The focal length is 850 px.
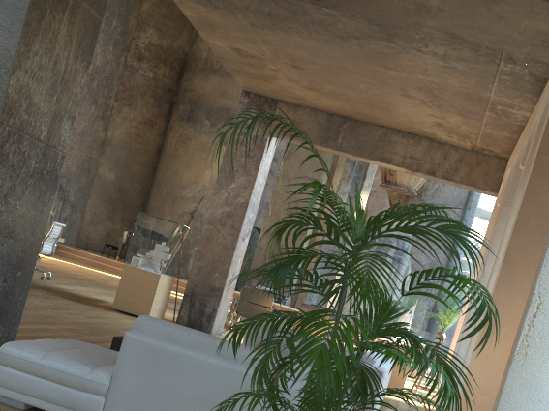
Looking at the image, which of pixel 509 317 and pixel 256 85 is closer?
pixel 509 317

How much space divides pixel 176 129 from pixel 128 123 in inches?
64.2

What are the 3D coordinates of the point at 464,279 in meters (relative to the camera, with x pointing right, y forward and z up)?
(0.77, 3.45, -0.30)

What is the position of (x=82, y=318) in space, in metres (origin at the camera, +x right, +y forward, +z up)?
(-2.37, 10.48, -1.40)

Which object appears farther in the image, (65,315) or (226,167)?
(226,167)

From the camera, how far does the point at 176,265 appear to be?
113ft

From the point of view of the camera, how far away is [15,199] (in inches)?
257

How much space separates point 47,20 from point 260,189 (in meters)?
7.92

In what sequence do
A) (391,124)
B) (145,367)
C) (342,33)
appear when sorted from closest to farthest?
(145,367) < (342,33) < (391,124)

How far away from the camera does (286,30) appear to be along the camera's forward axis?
1001 cm

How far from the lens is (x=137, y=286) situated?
12799 millimetres

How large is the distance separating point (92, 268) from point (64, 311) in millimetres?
13707

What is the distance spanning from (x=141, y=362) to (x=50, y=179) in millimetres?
2762

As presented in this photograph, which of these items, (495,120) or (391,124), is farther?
(391,124)

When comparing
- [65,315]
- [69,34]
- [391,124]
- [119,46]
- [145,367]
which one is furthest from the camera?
[119,46]

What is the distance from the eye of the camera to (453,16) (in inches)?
247

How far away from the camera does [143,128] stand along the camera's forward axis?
29.4 m

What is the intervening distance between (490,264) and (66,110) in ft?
17.7

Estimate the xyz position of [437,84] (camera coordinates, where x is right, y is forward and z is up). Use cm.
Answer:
(190, 1027, 139)

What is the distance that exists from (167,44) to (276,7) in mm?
20937

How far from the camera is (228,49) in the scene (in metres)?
11.7

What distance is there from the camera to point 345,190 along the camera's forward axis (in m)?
19.6

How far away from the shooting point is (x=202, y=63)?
94.6 feet
